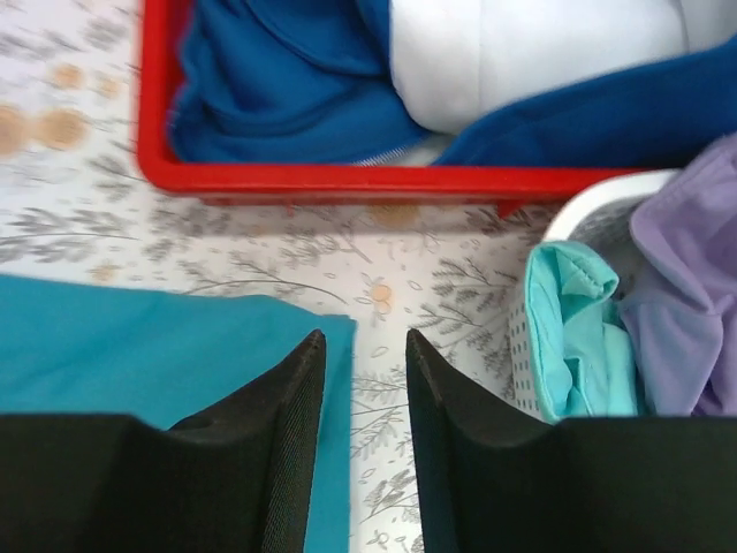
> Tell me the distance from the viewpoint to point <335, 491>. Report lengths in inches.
Approx. 10.8 in.
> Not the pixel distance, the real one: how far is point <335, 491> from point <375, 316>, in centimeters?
Approx. 11.1 cm.
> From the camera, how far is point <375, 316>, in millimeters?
Approx. 301 mm.
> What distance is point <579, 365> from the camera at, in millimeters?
Approx. 222 mm.
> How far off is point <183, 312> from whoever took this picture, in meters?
Approx. 0.268 m.
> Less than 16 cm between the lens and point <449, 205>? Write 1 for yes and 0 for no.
0
